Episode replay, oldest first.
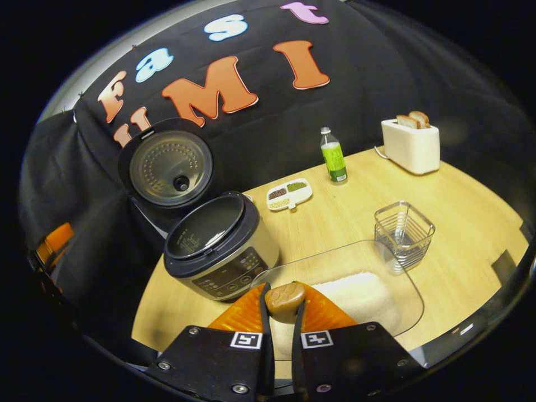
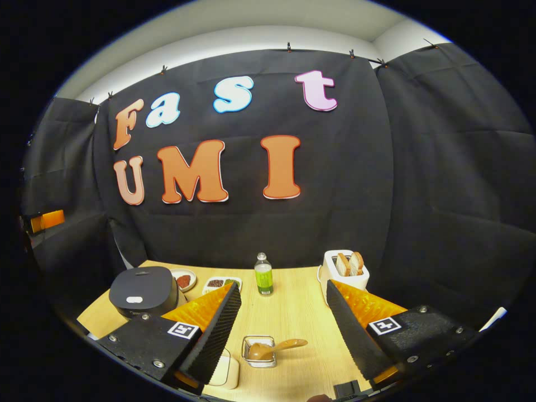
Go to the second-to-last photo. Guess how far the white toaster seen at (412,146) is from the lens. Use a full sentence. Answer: Relative to the camera, the white toaster seen at (412,146) sits at a depth of 0.366 m.
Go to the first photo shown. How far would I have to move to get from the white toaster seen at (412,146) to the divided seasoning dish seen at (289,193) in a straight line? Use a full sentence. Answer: From the white toaster seen at (412,146) to the divided seasoning dish seen at (289,193) it is 0.450 m.
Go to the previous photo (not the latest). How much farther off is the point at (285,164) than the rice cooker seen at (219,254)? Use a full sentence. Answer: The point at (285,164) sits deeper in the scene than the rice cooker seen at (219,254), by 0.536 m.
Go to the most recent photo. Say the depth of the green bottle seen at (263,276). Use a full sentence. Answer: Judging by eye, the green bottle seen at (263,276) is 0.594 m from the camera.
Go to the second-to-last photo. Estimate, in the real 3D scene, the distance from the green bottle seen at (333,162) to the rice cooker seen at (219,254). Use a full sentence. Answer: The green bottle seen at (333,162) and the rice cooker seen at (219,254) are 0.458 m apart.
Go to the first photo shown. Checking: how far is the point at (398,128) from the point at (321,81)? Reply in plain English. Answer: Straight-line distance, the point at (398,128) to the point at (321,81): 0.411 m.
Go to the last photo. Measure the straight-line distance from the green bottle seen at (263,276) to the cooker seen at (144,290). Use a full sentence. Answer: A straight line from the green bottle seen at (263,276) to the cooker seen at (144,290) would be 0.421 m long.
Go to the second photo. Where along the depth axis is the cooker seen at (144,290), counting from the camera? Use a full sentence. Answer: The cooker seen at (144,290) appears at a camera distance of 0.353 m.
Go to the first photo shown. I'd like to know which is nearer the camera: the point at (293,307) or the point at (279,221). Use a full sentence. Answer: Comparing the point at (293,307) and the point at (279,221), the smaller distance from the camera belongs to the point at (293,307).
